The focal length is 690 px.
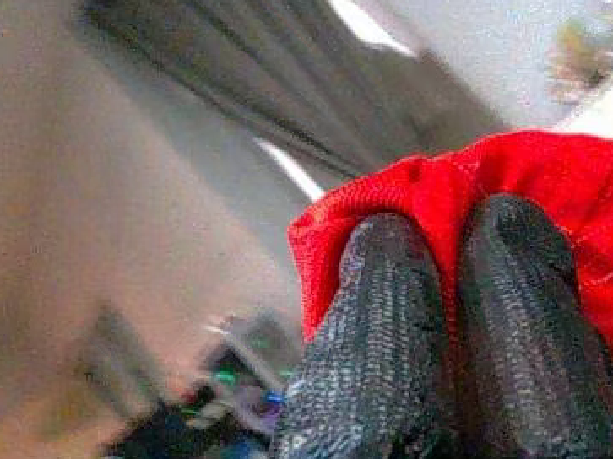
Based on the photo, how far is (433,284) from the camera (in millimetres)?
75

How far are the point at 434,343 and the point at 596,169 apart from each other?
5.7 cm

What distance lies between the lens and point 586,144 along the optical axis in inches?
4.33

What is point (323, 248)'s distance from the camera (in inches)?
3.87

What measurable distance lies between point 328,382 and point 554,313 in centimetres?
2.4

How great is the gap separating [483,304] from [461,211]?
22mm

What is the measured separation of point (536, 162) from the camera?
10.8 centimetres

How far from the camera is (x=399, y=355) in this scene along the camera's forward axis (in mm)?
63

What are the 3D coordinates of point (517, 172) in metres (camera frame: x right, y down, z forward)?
(0.034, -0.009, 0.107)

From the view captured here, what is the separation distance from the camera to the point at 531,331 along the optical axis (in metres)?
0.064

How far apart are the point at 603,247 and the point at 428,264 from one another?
40 millimetres

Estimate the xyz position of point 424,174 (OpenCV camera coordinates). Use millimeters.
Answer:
(17, -8, 95)

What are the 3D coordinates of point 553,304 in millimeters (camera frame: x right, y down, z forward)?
(25, 8, 68)

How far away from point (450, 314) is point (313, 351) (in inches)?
0.83

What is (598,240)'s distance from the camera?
0.337 ft

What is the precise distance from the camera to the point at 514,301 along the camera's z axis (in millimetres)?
69

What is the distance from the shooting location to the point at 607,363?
0.063 meters
